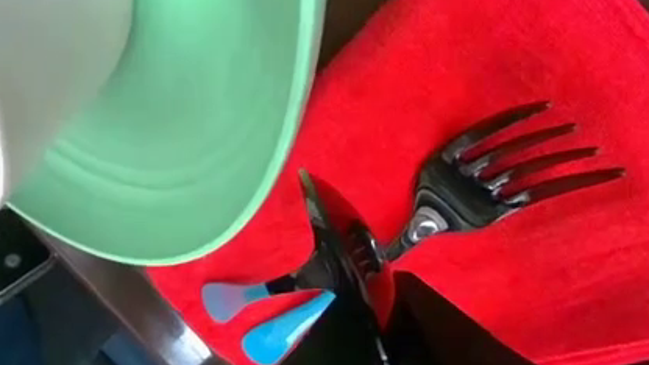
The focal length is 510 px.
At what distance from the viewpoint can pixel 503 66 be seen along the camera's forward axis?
0.378 ft

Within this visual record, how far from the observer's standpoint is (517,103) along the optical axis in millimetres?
118

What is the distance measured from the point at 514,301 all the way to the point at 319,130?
0.076 m

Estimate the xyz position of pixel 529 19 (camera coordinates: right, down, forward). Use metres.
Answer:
(0.043, -0.034, 0.108)

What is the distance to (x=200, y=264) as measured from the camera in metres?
0.231

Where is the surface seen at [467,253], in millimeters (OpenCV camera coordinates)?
(42, 21, 147)

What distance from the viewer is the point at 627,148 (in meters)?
0.109

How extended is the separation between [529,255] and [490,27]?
61mm

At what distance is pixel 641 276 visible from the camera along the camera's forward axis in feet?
0.390

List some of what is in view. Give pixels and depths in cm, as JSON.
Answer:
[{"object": "fork", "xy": [468, 194], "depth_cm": 13.6}]

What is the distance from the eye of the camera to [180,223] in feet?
0.611

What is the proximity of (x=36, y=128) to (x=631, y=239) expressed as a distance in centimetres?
14.5

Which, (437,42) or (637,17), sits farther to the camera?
(437,42)

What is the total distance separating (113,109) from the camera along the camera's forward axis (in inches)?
7.94

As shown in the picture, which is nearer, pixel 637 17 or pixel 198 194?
pixel 637 17

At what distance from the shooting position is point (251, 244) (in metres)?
0.203

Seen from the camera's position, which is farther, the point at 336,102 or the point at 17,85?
the point at 336,102

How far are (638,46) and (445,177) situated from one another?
0.178 ft
